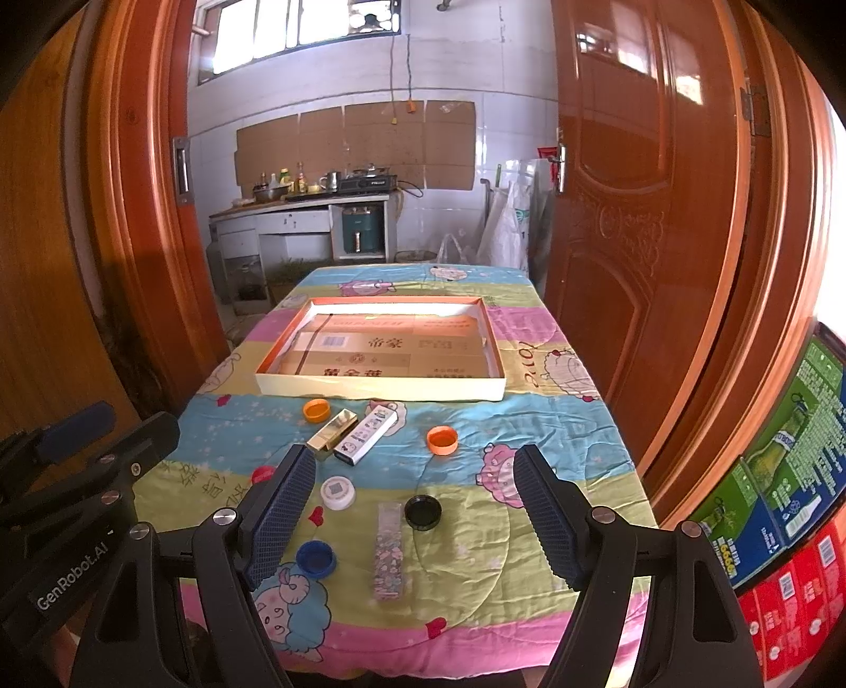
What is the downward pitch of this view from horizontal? 31°
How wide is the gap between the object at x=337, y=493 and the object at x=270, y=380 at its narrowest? 11.7cm
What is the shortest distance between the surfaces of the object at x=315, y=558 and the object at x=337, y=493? 3.7cm
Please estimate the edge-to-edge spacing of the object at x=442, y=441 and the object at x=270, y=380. 4.6cm
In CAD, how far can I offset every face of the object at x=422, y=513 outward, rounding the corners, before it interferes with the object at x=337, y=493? 4.6cm
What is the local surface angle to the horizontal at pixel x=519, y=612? 0°
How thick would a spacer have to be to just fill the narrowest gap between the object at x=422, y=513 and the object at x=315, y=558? 6.5cm
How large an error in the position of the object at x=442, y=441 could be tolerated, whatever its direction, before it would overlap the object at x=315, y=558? 13.3cm
